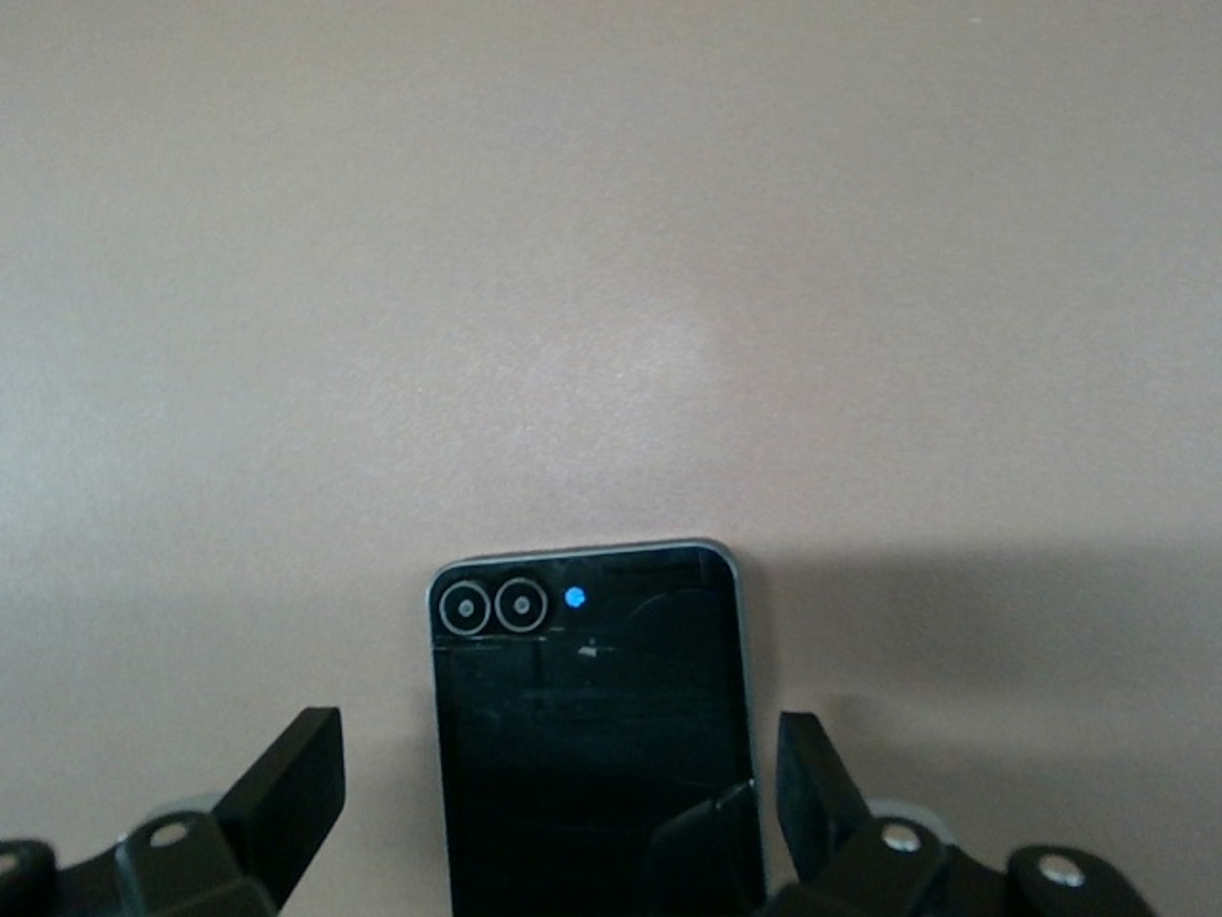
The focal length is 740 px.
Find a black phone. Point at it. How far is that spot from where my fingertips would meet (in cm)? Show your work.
Where the fingertips would meet: at (567, 730), depth ≈ 16.4 cm
Black phone: at (592, 669), depth ≈ 17.4 cm
Forward = object depth − fingertip depth = 17.4 − 16.4 = 1.0 cm
Right of the fingertips ≈ 0.5 cm
Down from the fingertips ≈ -1.1 cm
Distance = √(forward² + right² + down²) = √(1.0² + 0.5² + (-1.1)²) = 1.6 cm
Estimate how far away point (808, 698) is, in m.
0.173
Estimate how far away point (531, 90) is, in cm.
19.2
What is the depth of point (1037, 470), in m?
0.168
